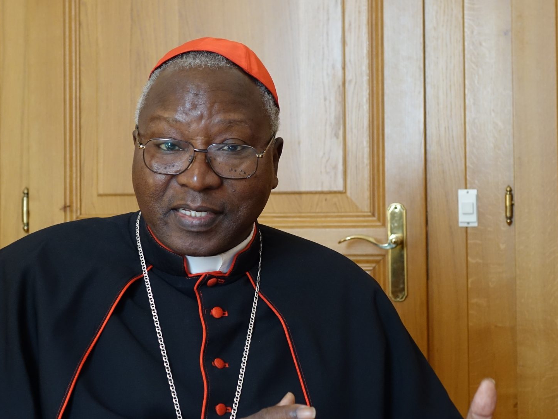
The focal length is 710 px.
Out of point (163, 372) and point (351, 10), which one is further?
point (351, 10)

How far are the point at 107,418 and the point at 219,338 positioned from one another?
0.95 feet

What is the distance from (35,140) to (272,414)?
207 cm

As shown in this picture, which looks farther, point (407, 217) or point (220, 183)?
point (407, 217)

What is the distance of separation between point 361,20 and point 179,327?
1.64 metres

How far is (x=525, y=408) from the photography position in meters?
2.62

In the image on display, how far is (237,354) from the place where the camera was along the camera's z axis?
1.53m

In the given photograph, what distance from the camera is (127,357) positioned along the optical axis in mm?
1436

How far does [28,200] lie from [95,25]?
2.52 ft

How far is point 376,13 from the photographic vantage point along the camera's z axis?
272cm

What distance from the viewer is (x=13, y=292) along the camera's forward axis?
1452 millimetres

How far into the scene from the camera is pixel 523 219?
2.65m

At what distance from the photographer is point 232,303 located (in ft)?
5.25

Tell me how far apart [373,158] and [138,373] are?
154cm

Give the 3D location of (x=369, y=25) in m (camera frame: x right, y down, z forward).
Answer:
(0.35, -0.71, 2.72)

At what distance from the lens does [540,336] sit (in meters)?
2.61

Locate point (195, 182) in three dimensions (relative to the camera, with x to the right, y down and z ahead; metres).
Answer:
(-0.17, -0.05, 1.44)

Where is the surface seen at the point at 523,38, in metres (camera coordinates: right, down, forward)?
(0.92, -0.64, 2.64)

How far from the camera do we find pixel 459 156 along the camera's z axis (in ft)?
8.74

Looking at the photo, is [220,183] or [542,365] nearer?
[220,183]

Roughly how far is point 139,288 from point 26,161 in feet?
5.09
